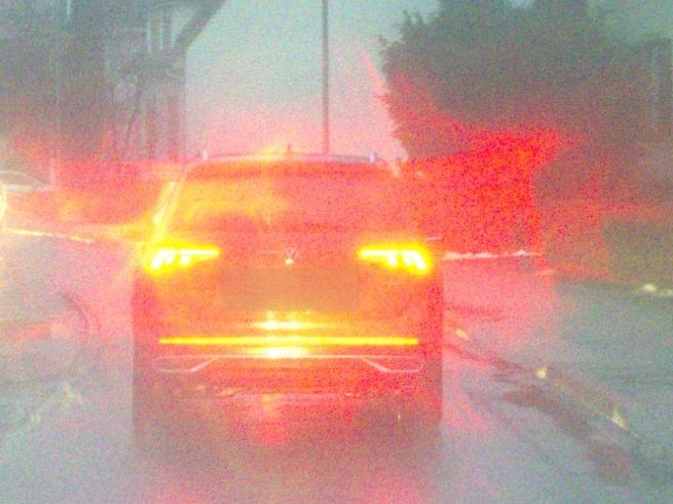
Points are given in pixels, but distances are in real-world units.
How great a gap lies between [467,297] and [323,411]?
1003 mm

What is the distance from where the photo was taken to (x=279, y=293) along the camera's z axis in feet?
60.6

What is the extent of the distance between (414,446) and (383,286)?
2.93ft

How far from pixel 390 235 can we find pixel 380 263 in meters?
0.16

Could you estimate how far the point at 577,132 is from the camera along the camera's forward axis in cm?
5245

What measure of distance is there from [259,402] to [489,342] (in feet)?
4.29

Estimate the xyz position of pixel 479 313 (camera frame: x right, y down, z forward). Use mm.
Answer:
(797, 342, 18520)

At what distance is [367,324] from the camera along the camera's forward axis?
18389 millimetres

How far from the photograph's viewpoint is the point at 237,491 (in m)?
18.4

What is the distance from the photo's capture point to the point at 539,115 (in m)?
52.2

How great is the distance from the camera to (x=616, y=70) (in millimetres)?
52622

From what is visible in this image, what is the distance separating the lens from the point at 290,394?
1837 centimetres

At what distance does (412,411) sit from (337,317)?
2.16 ft

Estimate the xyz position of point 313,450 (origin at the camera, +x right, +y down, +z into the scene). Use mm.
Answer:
(-130, 1087, 18376)

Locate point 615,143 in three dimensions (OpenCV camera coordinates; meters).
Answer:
(4.40, -1.70, 52.57)

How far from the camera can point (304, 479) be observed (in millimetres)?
18398

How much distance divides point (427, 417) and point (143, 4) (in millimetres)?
6401

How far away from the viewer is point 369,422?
18.4 meters
